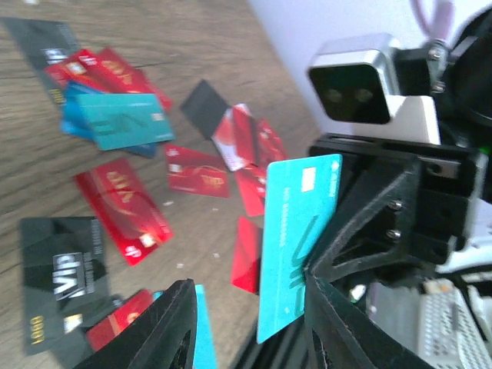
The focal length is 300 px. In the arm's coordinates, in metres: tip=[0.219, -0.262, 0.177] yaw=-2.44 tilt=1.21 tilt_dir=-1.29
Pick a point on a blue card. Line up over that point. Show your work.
Blue card: pixel (301, 184)
Spot straight below the gripper: (60, 340)
Error right in the image ≈ 0.026 m
Error up in the image ≈ 0.050 m
Image right, in the arm's axes = (cos(yaw), sin(yaw)) = (cos(-2.44), sin(-2.44)) = (-0.764, -0.645)
Image up, in the arm's axes = (-sin(yaw), cos(yaw)) = (0.645, -0.764)
Move = error right × image right + error up × image up = 0.026 × (-0.764, -0.645) + 0.050 × (0.645, -0.764) = (0.012, -0.055) m
Goal = tip + move = (0.219, -0.262) + (0.012, -0.055) = (0.231, -0.317) m
Length of the move = √(0.012² + (-0.055)²) = 0.056 m
Lined up before moving (within 0.02 m)? 0.056 ≥ 0.02, so no
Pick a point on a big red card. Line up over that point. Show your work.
Big red card: pixel (108, 328)
Spot straight below the gripper: (60, 340)
Error right in the image ≈ 0.028 m
Error up in the image ≈ 0.009 m
Image right, in the arm's axes = (cos(yaw), sin(yaw)) = (cos(-2.44), sin(-2.44)) = (-0.764, -0.645)
Image up, in the arm's axes = (-sin(yaw), cos(yaw)) = (0.645, -0.764)
Move = error right × image right + error up × image up = 0.028 × (-0.764, -0.645) + 0.009 × (0.645, -0.764) = (-0.016, -0.025) m
Goal = tip + move = (0.219, -0.262) + (-0.016, -0.025) = (0.203, -0.287) m
Length of the move = √((-0.016)² + (-0.025)²) = 0.030 m
Lined up before moving (within 0.02 m)? 0.030 ≥ 0.02, so no
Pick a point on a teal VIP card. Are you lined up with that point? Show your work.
Teal VIP card: pixel (121, 121)
Spot straight below the gripper: (60, 340)
Error right in the image ≈ -0.007 m, ignoring height (the point only appears right of the landing spot because of the viewpoint)
Error up in the image ≈ 0.185 m
Image right, in the arm's axes = (cos(yaw), sin(yaw)) = (cos(-2.44), sin(-2.44)) = (-0.764, -0.645)
Image up, in the arm's axes = (-sin(yaw), cos(yaw)) = (0.645, -0.764)
Move = error right × image right + error up × image up = -0.007 × (-0.764, -0.645) + 0.185 × (0.645, -0.764) = (0.125, -0.137) m
Goal = tip + move = (0.219, -0.262) + (0.125, -0.137) = (0.344, -0.399) m
Length of the move = √(0.125² + (-0.137)²) = 0.185 m
Lined up (within 0.02 m)? 0.185 ≥ 0.02, so no
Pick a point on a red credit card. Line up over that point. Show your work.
Red credit card: pixel (111, 187)
Spot straight below the gripper: (60, 340)
Error right in the image ≈ 0.003 m
Error up in the image ≈ 0.117 m
Image right, in the arm's axes = (cos(yaw), sin(yaw)) = (cos(-2.44), sin(-2.44)) = (-0.764, -0.645)
Image up, in the arm's axes = (-sin(yaw), cos(yaw)) = (0.645, -0.764)
Move = error right × image right + error up × image up = 0.003 × (-0.764, -0.645) + 0.117 × (0.645, -0.764) = (0.073, -0.091) m
Goal = tip + move = (0.219, -0.262) + (0.073, -0.091) = (0.292, -0.353) m
Length of the move = √(0.073² + (-0.091)²) = 0.117 m
Lined up before moving (within 0.02 m)? 0.117 ≥ 0.02, so no
